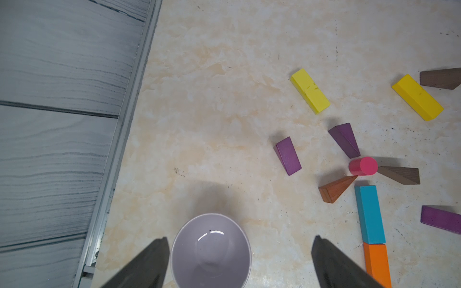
tool tip to the orange bar, distance please
I need it in centimeters. Round it. Don't use digits. -> thirty-one centimetres
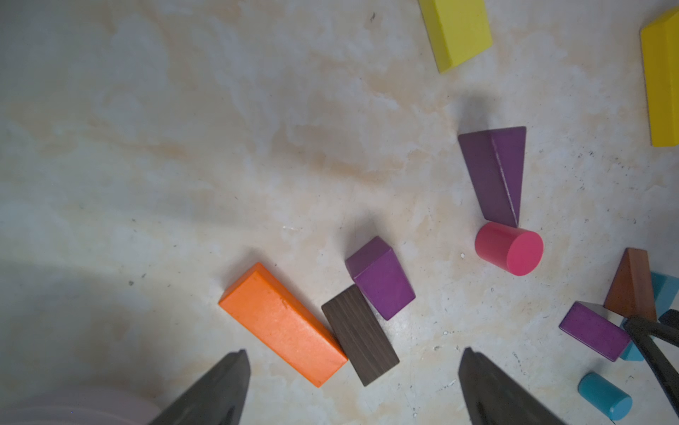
tool tip to the pink cylinder located at (x=510, y=247), distance please
I need it in centimeters. Round it. Don't use digits. -> thirteen centimetres
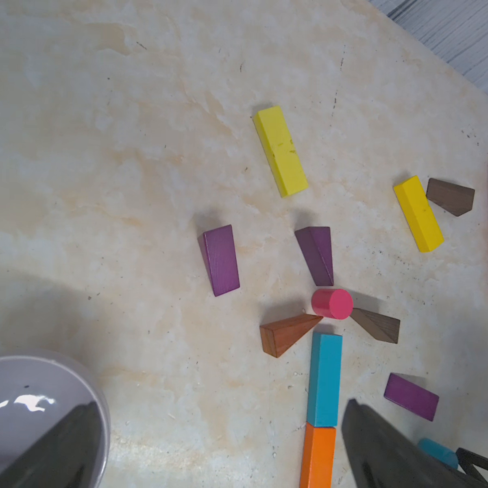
tool tip to the orange bar located at (x=319, y=436), distance please
I need it in centimeters. Round it. Don't use digits. -> twenty-five centimetres
